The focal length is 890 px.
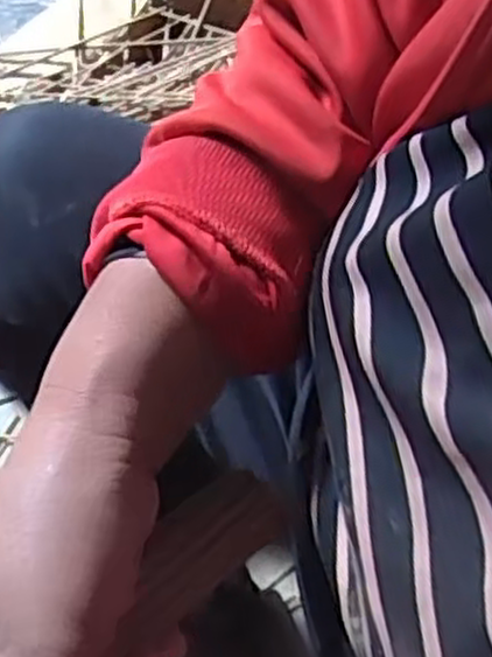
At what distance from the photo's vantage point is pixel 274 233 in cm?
31.3

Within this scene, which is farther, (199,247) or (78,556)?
(199,247)

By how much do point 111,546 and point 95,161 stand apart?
285 millimetres

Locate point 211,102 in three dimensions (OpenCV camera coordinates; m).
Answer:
(-0.012, -0.085, 0.328)

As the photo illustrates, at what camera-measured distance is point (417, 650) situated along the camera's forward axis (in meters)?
0.24

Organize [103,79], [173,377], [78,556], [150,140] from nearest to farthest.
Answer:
[78,556] < [173,377] < [150,140] < [103,79]

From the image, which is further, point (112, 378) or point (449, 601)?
point (112, 378)

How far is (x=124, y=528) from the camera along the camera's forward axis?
26.8 centimetres

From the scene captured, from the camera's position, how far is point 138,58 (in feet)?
2.94

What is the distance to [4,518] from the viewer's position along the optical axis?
263 millimetres

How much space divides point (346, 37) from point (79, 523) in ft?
0.61

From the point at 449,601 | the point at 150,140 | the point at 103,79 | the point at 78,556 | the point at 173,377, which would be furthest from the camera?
the point at 103,79

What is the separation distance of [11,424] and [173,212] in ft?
2.11

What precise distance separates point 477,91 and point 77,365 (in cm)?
14.6

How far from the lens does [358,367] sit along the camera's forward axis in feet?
0.88

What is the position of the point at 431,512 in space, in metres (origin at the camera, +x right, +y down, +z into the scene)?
(0.045, 0.044, 0.240)

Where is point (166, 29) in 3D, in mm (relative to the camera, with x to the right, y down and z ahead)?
(-84, -323, 930)

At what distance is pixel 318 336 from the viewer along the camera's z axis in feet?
0.97

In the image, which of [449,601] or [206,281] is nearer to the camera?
[449,601]

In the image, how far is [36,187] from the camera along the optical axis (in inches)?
19.97

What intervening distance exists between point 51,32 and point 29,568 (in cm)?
75.7

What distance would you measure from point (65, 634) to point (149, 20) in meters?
0.80

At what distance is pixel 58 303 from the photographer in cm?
52.2
